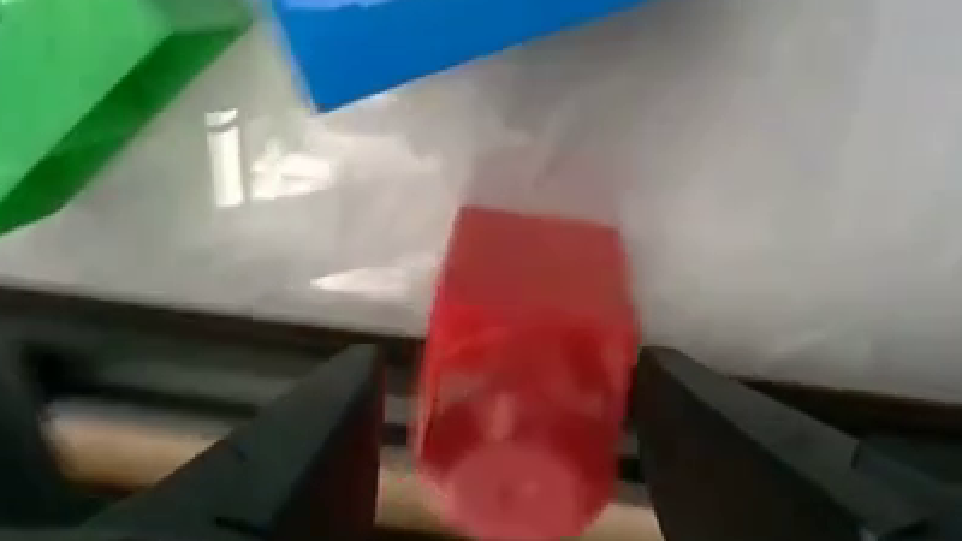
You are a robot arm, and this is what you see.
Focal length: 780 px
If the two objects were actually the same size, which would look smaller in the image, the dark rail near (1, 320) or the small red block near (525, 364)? The dark rail.
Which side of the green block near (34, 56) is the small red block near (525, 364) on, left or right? Right.
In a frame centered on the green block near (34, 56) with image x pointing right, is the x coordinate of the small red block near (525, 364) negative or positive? Positive.
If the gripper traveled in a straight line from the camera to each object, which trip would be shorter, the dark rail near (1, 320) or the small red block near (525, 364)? The small red block.
